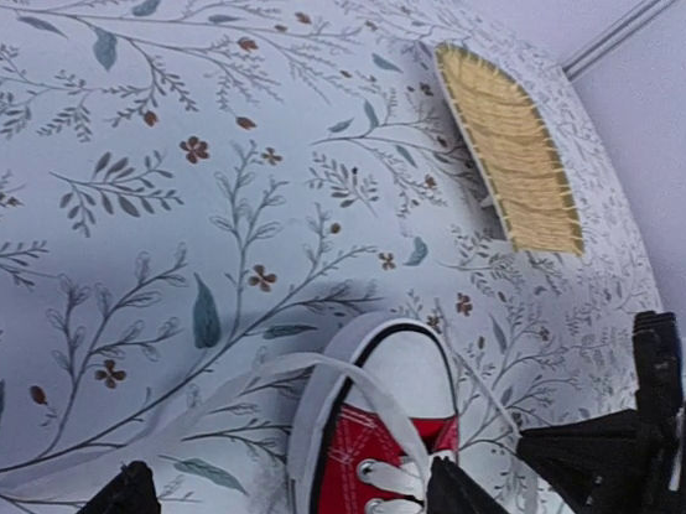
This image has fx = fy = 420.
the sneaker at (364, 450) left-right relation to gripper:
right
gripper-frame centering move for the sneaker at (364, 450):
right: 0.03 meters; down: 0.04 meters
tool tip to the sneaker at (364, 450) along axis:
0.05 meters
